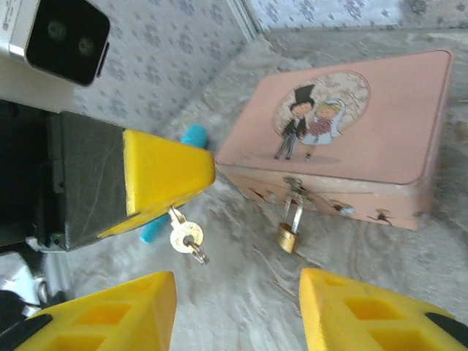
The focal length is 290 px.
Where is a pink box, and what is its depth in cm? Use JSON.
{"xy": [365, 139], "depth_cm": 28.1}
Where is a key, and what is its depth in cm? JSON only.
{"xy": [184, 235], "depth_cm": 13.3}
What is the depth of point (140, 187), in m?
0.113
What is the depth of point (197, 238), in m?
0.134
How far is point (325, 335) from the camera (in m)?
0.070
